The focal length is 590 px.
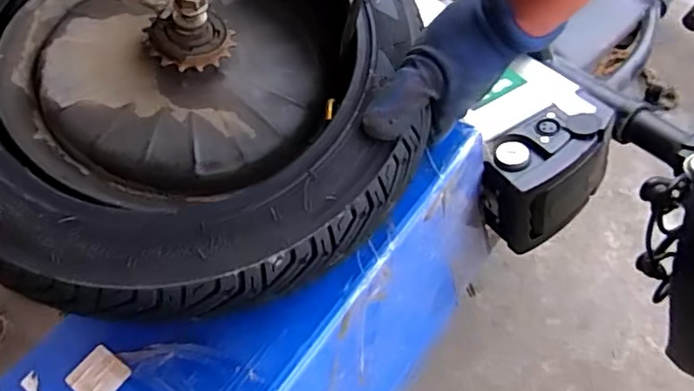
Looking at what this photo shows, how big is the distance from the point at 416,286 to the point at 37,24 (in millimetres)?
351

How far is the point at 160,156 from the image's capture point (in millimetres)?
382

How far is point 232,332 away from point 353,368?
90mm

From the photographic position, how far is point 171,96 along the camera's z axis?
1.316ft

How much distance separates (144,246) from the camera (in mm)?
331

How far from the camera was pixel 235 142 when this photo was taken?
0.398m

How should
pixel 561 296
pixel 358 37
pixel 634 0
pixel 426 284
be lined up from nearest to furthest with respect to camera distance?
pixel 358 37 < pixel 426 284 < pixel 634 0 < pixel 561 296

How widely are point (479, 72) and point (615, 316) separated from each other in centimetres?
41.6

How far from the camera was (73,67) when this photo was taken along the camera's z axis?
39.8 centimetres

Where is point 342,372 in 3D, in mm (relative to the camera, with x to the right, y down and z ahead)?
(-4, 115, 409)

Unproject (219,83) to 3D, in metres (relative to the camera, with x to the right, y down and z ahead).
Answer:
(-0.092, -0.082, 0.415)

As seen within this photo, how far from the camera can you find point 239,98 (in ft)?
1.360

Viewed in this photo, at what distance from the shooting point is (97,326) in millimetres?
410

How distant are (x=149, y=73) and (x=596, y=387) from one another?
0.530 m

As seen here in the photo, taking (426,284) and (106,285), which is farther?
(426,284)

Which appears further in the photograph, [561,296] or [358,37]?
[561,296]

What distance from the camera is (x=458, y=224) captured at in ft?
1.591

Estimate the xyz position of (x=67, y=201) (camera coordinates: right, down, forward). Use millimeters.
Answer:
(-162, 2, 338)

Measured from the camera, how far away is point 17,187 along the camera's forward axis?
33.5 centimetres

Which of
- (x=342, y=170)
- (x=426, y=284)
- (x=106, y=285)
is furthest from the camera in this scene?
(x=426, y=284)

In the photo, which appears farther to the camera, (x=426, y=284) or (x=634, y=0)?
(x=634, y=0)

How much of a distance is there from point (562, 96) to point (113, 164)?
1.222ft

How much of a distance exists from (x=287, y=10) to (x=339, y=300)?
24.8cm
